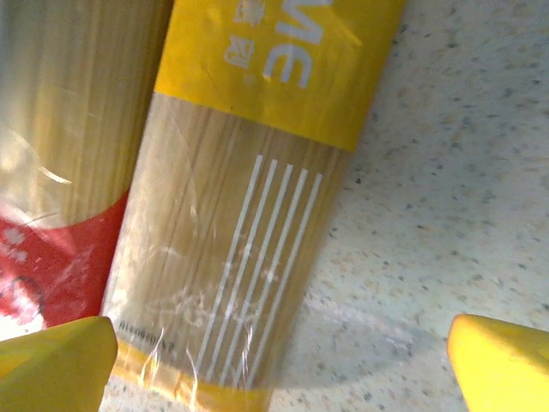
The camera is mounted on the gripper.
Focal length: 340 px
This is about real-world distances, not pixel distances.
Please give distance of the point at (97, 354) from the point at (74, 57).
Around 11.3 centimetres.

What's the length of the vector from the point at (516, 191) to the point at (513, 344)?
Best guess: 7.2 centimetres.

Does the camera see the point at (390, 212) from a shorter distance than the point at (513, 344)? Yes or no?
No

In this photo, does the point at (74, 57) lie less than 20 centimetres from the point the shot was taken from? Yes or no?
Yes

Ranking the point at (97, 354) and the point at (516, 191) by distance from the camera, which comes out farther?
Looks like the point at (516, 191).

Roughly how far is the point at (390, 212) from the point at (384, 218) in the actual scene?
roughly 0.3 centimetres

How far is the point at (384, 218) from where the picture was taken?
It's 13.5 centimetres away.

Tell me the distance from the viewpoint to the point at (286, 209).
Depth: 12.5 centimetres.

